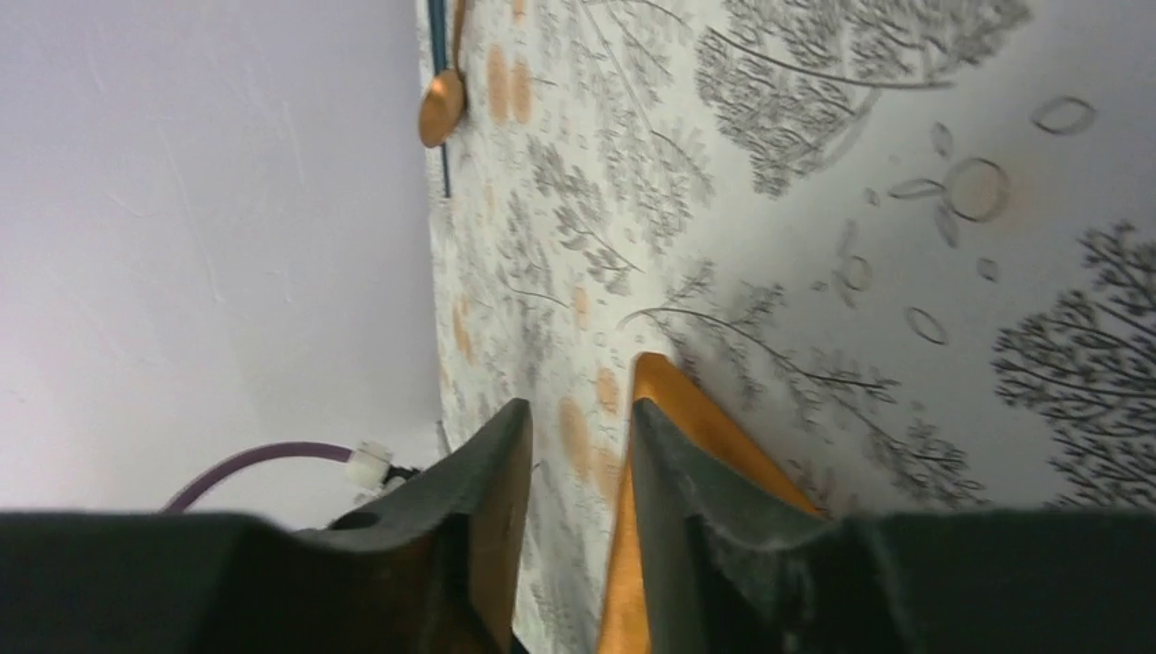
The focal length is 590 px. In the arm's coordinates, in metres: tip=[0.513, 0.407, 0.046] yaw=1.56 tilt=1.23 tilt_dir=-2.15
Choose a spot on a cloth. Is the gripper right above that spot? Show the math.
Cloth: at (809, 194)
Spot straight below the gripper: (687, 385)
Error right in the picture ≈ 0.032 m
Error up in the picture ≈ 0.053 m
Picture right, in the arm's axes = (cos(yaw), sin(yaw)) = (cos(1.56), sin(1.56)) = (0.011, 1.000)
Picture up, in the arm's axes = (-sin(yaw), cos(yaw)) = (-1.000, 0.011)
Move = error right × picture right + error up × picture up = 0.032 × (0.011, 1.000) + 0.053 × (-1.000, 0.011) = (-0.053, 0.033) m
Goal = tip + move = (0.513, 0.407) + (-0.053, 0.033) = (0.460, 0.440) m
Distance to move = √((-0.053)² + 0.033²) = 0.062 m
Lined up (within 0.02 m)? 0.062 ≥ 0.02, so no
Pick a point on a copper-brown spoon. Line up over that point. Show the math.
Copper-brown spoon: at (443, 102)
Spot straight below the gripper: (687, 385)
Error right in the picture ≈ -0.271 m
Error up in the picture ≈ 0.080 m
Picture right, in the arm's axes = (cos(yaw), sin(yaw)) = (cos(1.56), sin(1.56)) = (0.011, 1.000)
Picture up, in the arm's axes = (-sin(yaw), cos(yaw)) = (-1.000, 0.011)
Move = error right × picture right + error up × picture up = -0.271 × (0.011, 1.000) + 0.080 × (-1.000, 0.011) = (-0.083, -0.270) m
Goal = tip + move = (0.513, 0.407) + (-0.083, -0.270) = (0.430, 0.137) m
Distance to move = √((-0.083)² + (-0.270)²) = 0.282 m
Already lined up (within 0.02 m)? 0.282 ≥ 0.02, so no
